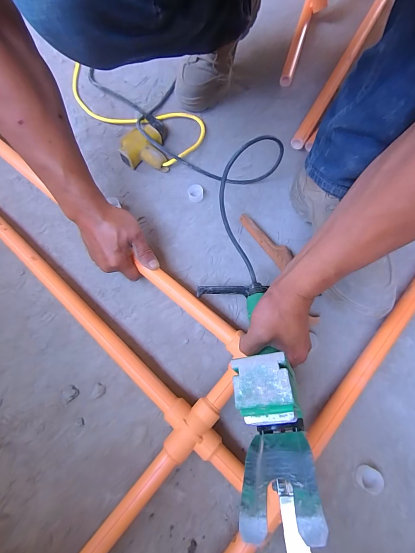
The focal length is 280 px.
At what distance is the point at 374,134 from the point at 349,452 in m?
0.40

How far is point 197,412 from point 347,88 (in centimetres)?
44.0

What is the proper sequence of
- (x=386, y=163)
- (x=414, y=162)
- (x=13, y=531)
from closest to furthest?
(x=414, y=162) < (x=386, y=163) < (x=13, y=531)

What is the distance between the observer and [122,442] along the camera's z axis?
39.5 cm

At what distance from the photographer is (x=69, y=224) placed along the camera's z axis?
53.1 cm

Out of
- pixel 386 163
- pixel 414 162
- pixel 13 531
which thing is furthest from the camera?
pixel 13 531

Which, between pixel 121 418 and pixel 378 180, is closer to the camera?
pixel 378 180

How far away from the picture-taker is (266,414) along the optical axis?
245mm

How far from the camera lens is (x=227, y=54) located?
1.841 feet

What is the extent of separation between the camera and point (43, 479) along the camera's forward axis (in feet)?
1.26

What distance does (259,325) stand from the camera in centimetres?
32.0

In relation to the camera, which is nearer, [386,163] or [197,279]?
[386,163]

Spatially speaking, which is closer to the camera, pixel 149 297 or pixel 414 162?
pixel 414 162

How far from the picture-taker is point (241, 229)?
502 mm

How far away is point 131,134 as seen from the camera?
1.771 feet

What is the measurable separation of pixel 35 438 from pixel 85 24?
1.635 feet

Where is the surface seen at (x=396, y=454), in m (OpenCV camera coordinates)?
(0.253, 0.238, 0.374)

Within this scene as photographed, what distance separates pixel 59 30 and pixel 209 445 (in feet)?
1.52

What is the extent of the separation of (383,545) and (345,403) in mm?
168

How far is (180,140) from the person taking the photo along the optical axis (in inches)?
23.20

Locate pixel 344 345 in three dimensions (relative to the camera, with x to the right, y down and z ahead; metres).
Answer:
(0.210, 0.106, 0.427)

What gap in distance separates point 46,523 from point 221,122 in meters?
0.73

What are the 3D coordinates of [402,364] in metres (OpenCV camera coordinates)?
(0.288, 0.130, 0.414)
